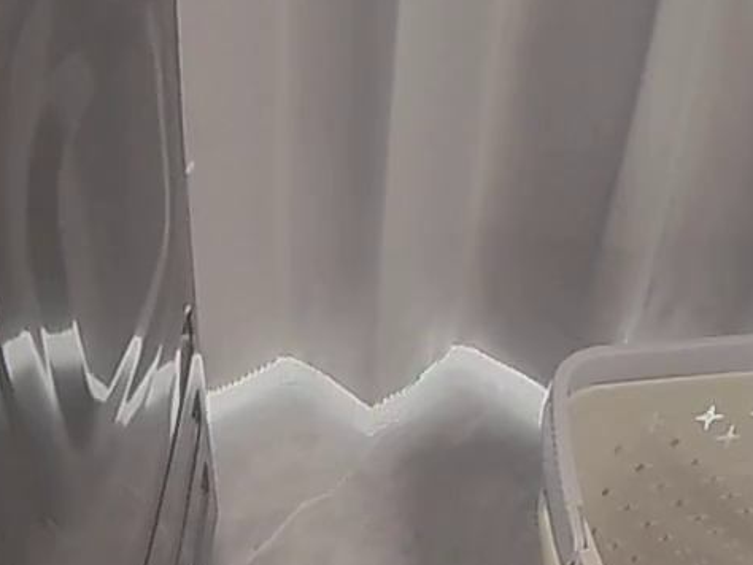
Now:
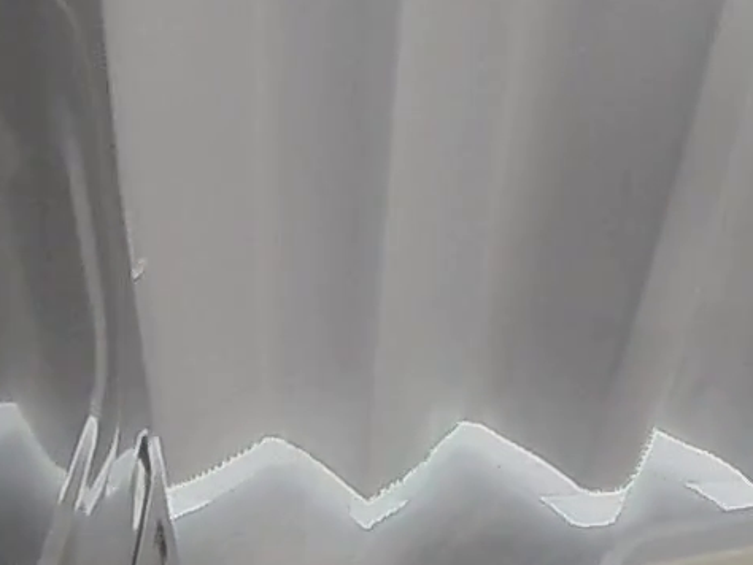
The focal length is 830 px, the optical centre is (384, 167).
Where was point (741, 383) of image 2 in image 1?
[703, 302]
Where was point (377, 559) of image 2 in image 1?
[380, 458]
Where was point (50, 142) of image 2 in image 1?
[142, 40]
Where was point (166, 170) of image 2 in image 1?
[203, 104]
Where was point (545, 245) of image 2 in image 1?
[526, 178]
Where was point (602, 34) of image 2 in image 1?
out of view
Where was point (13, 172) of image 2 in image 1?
[123, 51]
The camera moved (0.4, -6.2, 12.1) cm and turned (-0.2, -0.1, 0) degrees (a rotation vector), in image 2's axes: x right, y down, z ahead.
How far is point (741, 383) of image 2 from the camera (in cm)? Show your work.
Same point in image 1: (703, 302)
Lens distortion: too large to triangulate
Depth by eye ≈ 78.2 cm
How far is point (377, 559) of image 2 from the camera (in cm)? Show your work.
Same point in image 1: (380, 458)
Lens distortion: too large to triangulate
Depth by eye ≈ 74.7 cm
